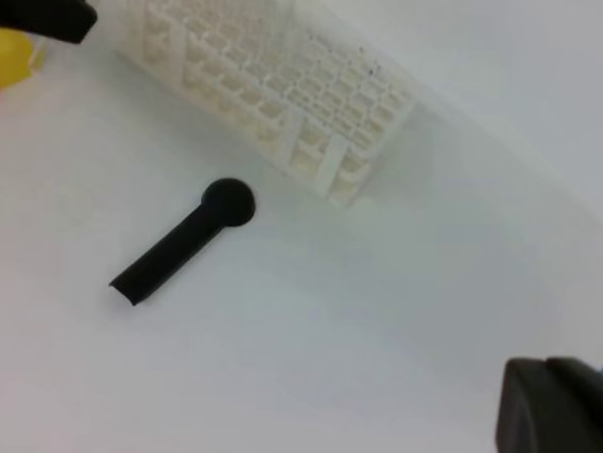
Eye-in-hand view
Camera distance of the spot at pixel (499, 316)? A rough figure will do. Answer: 491 mm.
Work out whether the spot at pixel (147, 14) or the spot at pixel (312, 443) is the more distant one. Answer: The spot at pixel (147, 14).
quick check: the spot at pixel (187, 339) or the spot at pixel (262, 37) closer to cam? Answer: The spot at pixel (187, 339).
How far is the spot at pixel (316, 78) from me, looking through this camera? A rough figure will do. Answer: 489 mm.
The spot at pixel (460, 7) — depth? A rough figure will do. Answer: 546 mm.
